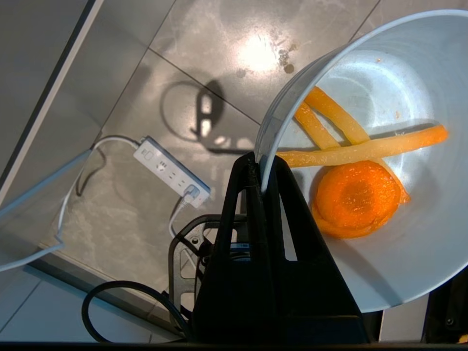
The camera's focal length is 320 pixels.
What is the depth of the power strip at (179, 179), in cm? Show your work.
Physical size: about 20.9 cm
Edge pixels: (140, 145), (204, 200)
Apparent size = sqrt((204 - 140)^2 + (200 - 145)^2) = 84 px
Depth = focal length * physical size / apparent size = 320 * 20.9 / 84 = 79.6 cm
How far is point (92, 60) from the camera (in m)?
0.390
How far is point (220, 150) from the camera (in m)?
0.809
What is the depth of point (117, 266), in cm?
92.1
